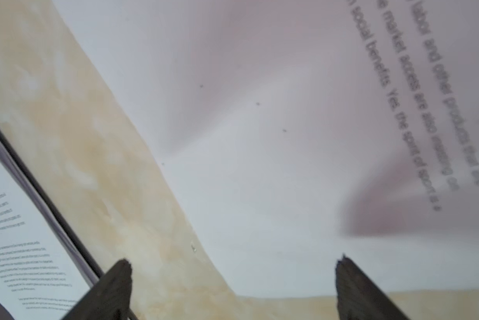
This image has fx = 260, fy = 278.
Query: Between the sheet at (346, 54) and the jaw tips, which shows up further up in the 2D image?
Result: The sheet at (346, 54) is further up in the 2D image.
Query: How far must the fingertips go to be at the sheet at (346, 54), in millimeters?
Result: I'd put it at 80 millimeters.
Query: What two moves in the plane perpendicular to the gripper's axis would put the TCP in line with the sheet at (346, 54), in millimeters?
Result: It's 36 millimeters to the right and 70 millimeters up in the gripper's frame.
